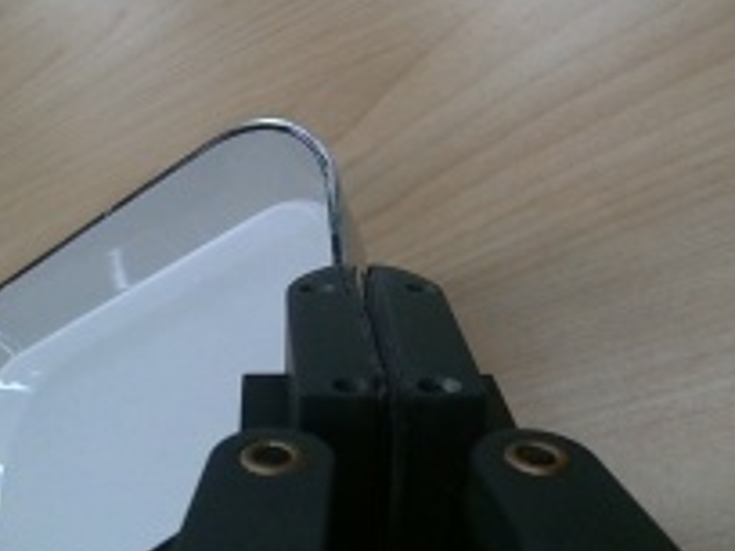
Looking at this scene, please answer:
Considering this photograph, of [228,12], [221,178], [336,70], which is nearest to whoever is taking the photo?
[221,178]

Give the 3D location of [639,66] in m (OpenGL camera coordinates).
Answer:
(0.062, 0.048, -0.187)

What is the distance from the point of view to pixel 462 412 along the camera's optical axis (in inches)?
3.07

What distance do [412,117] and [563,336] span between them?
0.252ft

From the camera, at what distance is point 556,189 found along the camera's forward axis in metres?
0.18

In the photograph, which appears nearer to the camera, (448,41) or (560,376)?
(560,376)

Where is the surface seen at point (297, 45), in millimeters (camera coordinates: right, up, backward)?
(-22, 73, -246)

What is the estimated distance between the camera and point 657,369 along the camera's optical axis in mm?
152

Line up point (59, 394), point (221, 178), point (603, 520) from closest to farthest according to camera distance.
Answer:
point (603, 520)
point (221, 178)
point (59, 394)

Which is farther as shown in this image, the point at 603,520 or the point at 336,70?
the point at 336,70

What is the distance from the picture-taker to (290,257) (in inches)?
7.20

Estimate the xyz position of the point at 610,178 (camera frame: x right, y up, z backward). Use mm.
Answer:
(52, 21, -176)

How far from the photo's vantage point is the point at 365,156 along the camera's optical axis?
0.21m

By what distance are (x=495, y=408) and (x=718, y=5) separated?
5.51 inches

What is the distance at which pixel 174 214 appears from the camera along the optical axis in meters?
0.19

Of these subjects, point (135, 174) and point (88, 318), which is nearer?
point (88, 318)

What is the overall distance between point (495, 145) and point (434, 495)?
12.9cm

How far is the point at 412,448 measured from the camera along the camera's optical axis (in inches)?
3.06

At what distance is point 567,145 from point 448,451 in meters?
0.12

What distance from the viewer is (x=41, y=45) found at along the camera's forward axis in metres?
0.33

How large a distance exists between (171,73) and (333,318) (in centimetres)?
20.2

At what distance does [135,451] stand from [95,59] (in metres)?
0.18

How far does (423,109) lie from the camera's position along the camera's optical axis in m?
0.21
